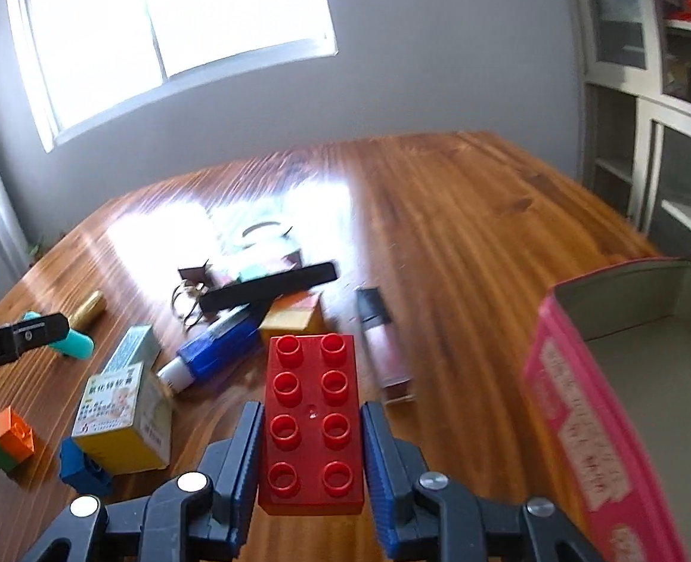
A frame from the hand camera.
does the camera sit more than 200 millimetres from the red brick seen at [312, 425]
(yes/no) No.
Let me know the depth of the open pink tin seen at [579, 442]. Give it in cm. Roughly 13.8 centimetres.
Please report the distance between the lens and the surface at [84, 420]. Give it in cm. Roughly 15.8 centimetres.
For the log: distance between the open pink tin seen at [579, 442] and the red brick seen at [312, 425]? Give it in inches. Roughly 5.2 inches.
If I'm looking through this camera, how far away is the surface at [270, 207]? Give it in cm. Roughly 50.2 centimetres.
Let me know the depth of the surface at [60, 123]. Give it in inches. Roughly 50.1 inches.
